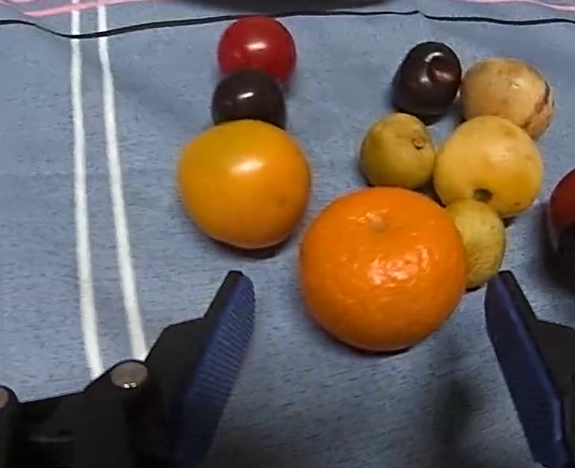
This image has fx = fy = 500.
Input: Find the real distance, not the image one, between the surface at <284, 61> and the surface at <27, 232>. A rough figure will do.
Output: ~11 centimetres
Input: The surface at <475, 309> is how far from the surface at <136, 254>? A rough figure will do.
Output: ~11 centimetres
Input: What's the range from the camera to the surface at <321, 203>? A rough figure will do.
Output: ~17 centimetres
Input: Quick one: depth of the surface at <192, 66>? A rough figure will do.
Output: ~20 centimetres
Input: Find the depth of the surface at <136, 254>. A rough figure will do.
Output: ~15 centimetres
